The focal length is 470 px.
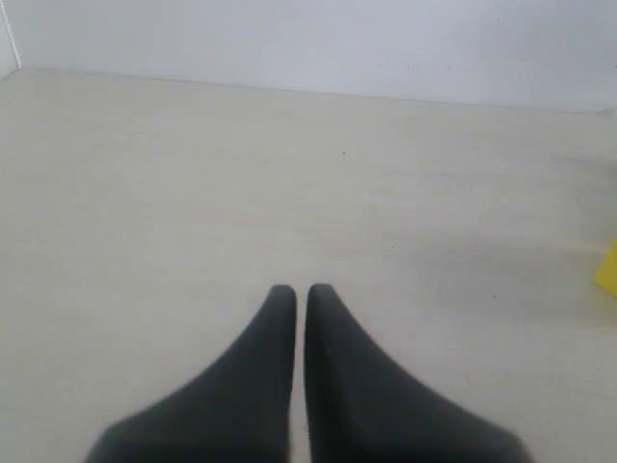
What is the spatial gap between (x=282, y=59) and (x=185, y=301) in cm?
42.1

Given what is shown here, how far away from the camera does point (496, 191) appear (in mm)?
492

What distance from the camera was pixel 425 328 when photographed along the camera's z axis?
1.109ft

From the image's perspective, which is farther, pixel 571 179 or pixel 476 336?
pixel 571 179

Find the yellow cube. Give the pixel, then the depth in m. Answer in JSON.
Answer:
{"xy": [608, 270], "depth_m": 0.373}

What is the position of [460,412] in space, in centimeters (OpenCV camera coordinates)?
(2.0, 2.6, 6.3)

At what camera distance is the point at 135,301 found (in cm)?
34.8

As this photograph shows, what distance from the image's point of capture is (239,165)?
51.5 centimetres

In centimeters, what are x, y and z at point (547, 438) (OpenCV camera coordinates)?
(13.8, 13.1, 27.5)

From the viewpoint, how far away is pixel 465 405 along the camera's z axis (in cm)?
29.0

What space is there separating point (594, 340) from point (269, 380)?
34.2cm

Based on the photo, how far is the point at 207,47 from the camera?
0.663m

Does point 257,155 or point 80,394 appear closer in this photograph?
point 80,394

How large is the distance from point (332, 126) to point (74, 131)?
1.009 feet

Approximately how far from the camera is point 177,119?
0.603m

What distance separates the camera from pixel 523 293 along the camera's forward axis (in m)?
0.371

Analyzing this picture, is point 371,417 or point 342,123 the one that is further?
point 342,123

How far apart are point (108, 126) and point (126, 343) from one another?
0.341 metres
